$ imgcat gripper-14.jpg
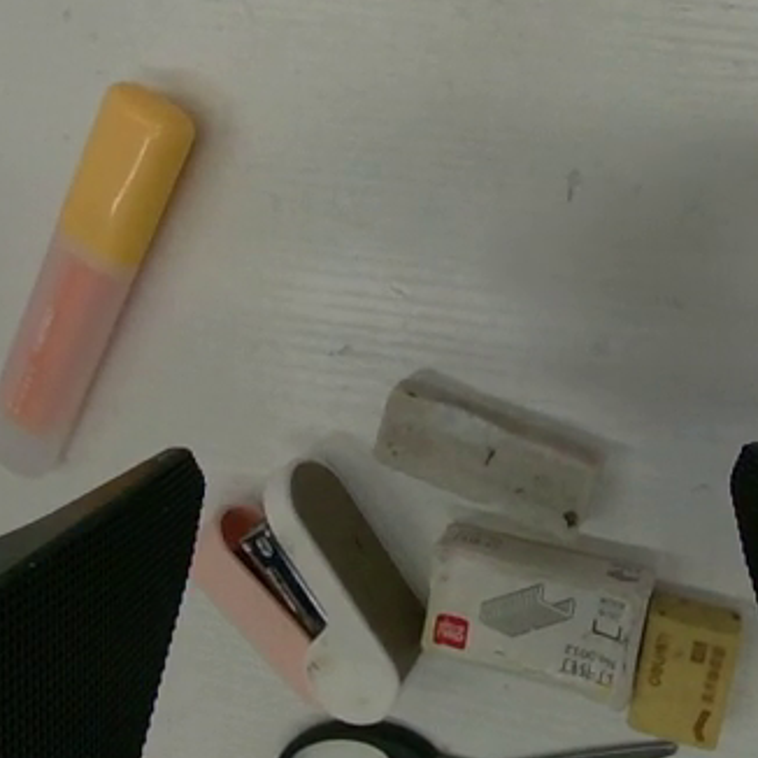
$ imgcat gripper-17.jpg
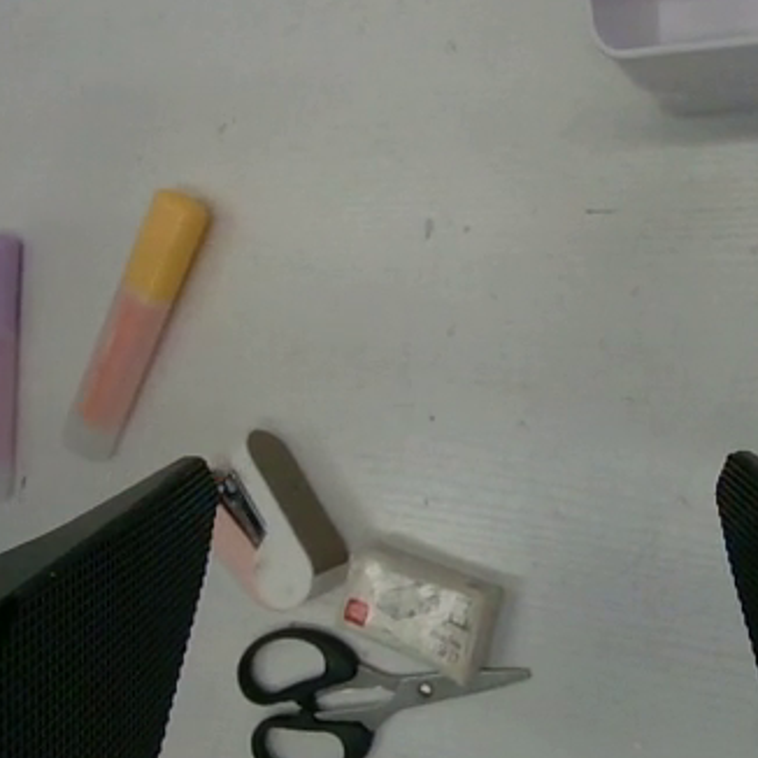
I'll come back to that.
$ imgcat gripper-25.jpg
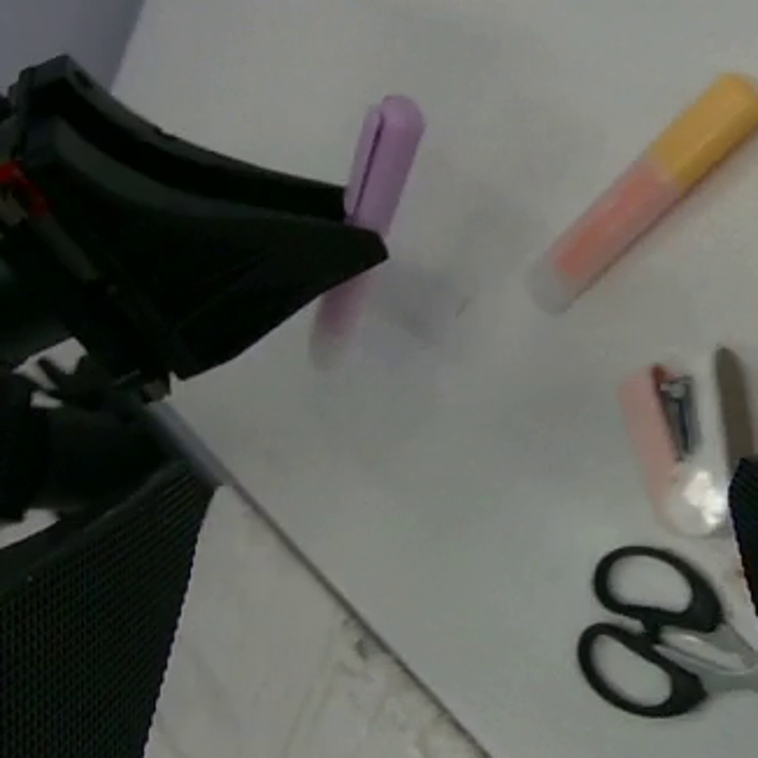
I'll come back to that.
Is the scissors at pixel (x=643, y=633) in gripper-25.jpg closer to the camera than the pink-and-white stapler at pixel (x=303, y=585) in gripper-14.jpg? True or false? False.
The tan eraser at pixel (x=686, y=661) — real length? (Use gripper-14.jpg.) About 0.034 metres.
